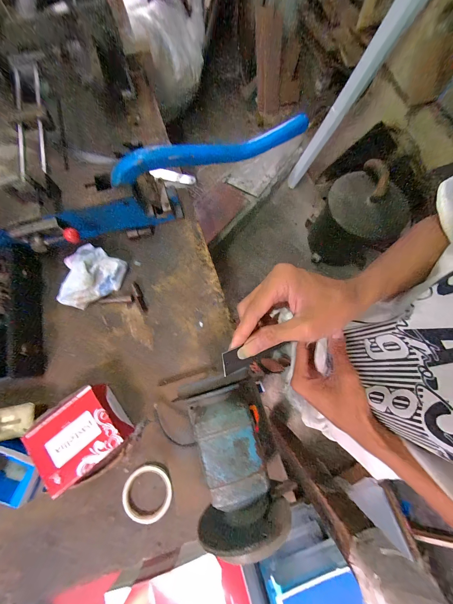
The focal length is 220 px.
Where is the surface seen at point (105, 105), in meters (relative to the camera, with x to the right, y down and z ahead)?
(-0.371, -0.604, 0.689)

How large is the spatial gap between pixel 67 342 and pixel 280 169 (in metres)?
1.588

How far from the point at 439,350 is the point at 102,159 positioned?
34.12 inches

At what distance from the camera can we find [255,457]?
316 mm

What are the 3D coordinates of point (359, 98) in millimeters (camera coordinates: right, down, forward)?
(697, -1065, 1173)

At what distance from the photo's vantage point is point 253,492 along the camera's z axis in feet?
0.995

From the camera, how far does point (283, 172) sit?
5.099 feet

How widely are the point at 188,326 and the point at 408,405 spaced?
0.417 meters

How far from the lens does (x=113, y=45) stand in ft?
2.133

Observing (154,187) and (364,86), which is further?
(364,86)

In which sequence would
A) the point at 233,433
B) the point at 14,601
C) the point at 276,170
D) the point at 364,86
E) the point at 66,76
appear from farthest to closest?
the point at 276,170, the point at 364,86, the point at 66,76, the point at 14,601, the point at 233,433

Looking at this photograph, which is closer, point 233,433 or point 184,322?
point 233,433

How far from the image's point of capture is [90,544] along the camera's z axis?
1.376ft

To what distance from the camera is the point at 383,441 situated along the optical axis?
24.7cm

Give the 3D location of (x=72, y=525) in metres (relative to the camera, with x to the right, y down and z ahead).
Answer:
(-0.297, 0.431, 0.432)

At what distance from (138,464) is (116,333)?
11.11 inches

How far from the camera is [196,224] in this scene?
619 millimetres

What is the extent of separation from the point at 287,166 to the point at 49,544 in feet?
6.268

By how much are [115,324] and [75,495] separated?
1.152 ft

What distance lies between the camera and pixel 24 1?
1.809 ft

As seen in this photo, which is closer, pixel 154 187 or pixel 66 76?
pixel 154 187

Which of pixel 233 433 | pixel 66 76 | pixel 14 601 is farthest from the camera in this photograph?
pixel 66 76

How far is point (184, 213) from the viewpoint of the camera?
618 millimetres
